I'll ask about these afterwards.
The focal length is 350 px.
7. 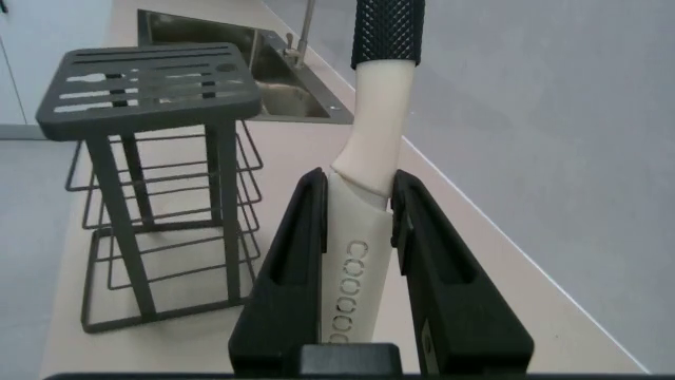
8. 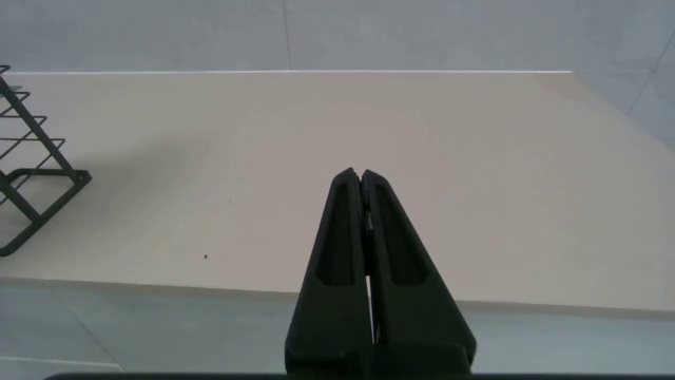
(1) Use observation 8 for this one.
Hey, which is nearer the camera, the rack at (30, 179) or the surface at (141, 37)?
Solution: rack at (30, 179)
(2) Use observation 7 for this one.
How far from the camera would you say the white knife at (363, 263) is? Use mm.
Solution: 122
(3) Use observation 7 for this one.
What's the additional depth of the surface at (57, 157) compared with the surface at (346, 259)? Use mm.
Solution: 1353
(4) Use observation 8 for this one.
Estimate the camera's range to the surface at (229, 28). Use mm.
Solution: 736
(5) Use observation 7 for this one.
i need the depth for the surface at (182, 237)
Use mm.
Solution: 344
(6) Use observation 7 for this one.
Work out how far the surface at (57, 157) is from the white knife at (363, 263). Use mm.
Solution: 1817
